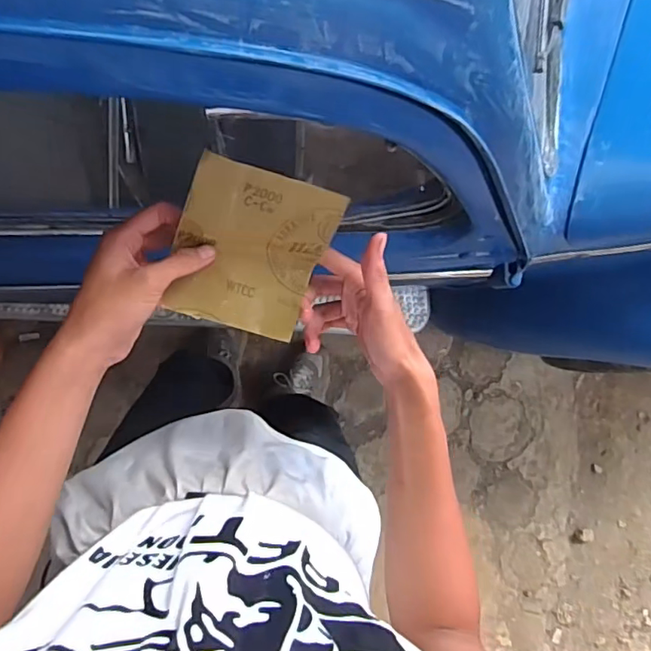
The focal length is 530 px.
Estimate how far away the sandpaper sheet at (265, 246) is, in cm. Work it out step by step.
Opposite edges: (275, 172), (226, 326)
Physical size ≈ 12.7 cm
Apparent size = √((275 - 226)² + (326 - 172)²) = 162 px
Depth = focal length × physical size / apparent size = 530 × 12.7 / 162 = 41.5 cm
